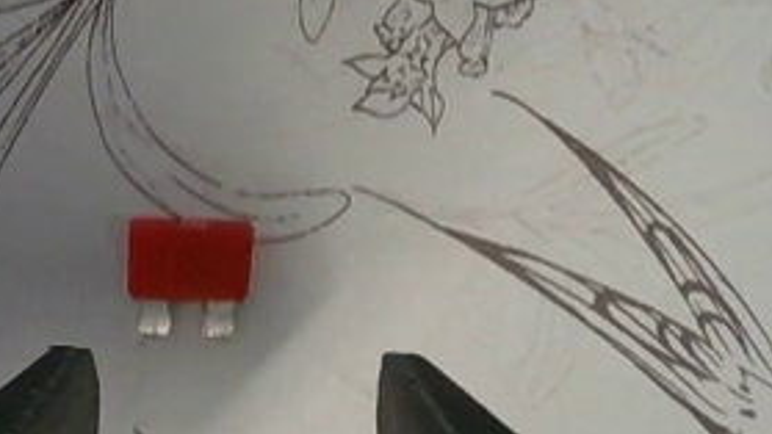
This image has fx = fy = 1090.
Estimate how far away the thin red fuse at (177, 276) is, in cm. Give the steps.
Real size ≈ 1.9 cm
Endpoints: (128, 276), (250, 276)
Size in pixels = 250 − 128 = 122 px
Distance from the camera = focal length × real size / size in pixels = 1090 × 1.9 / 122 = 17.0 cm
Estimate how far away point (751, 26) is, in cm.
16.9
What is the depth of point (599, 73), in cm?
16.8
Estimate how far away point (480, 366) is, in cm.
18.0
